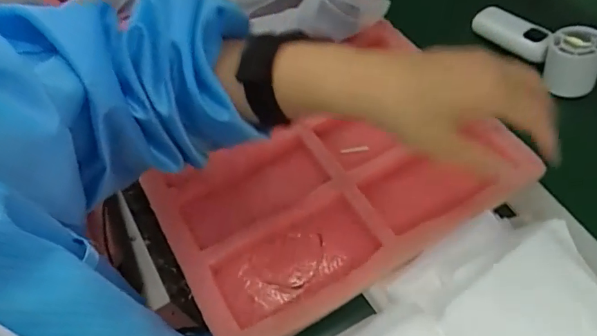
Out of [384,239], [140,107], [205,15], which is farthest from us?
[384,239]

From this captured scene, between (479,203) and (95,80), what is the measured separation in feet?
1.088

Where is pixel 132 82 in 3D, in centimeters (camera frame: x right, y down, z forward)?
(-11.1, -5.7, 32.4)

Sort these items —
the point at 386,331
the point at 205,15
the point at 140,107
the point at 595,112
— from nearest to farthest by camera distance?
the point at 205,15 → the point at 140,107 → the point at 386,331 → the point at 595,112

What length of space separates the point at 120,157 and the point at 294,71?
15.8cm

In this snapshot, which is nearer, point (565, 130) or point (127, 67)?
point (127, 67)

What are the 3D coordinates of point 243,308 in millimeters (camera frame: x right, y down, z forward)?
(-47, 122, 406)

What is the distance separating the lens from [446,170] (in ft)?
1.466

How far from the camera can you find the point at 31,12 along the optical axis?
308mm

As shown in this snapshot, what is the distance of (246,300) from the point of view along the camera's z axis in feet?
1.353

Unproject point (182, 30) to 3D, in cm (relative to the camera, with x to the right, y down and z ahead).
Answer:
(-7.4, -8.8, 30.9)

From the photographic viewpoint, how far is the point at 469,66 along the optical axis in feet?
0.982

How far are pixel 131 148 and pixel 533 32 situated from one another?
17.85 inches

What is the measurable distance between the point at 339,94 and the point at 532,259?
211mm

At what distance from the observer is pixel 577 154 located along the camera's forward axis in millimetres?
1083

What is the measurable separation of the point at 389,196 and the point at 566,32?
274 millimetres

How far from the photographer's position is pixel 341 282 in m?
0.396

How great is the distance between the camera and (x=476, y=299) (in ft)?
1.194

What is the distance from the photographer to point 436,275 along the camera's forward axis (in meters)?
0.395

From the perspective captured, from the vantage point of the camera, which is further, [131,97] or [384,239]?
[384,239]

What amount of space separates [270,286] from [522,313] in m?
0.209

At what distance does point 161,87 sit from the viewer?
322 mm

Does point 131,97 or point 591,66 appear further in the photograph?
point 591,66
